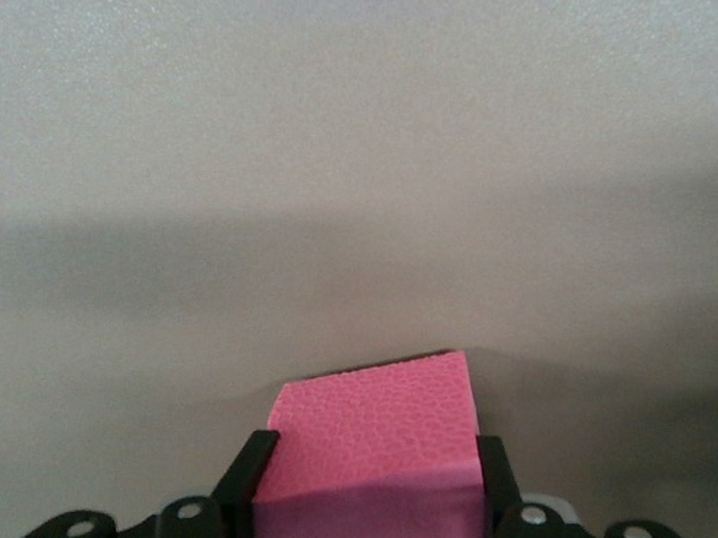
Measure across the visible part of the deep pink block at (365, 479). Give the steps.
Real size ≈ 5.1 cm
Edge pixels: (264, 479), (481, 479)
Size in the image = 481 − 264 = 217 px
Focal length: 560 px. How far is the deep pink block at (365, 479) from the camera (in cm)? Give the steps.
Distance = focal length × real size / size in the image = 560 × 5.1 / 217 = 13.2 cm
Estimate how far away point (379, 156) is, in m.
0.166
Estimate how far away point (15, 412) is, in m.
0.191
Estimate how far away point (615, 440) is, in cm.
19.1
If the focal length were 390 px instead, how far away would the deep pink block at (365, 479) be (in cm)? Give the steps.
Distance = focal length × real size / size in the image = 390 × 5.1 / 217 = 9.2 cm
